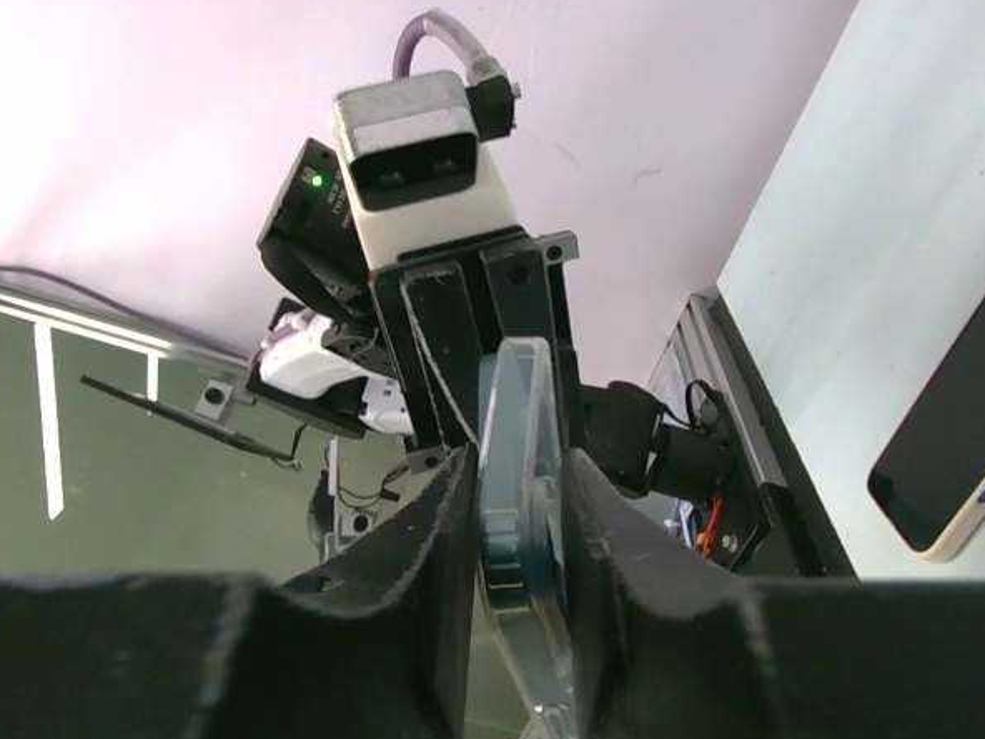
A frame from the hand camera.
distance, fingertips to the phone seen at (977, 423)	11in
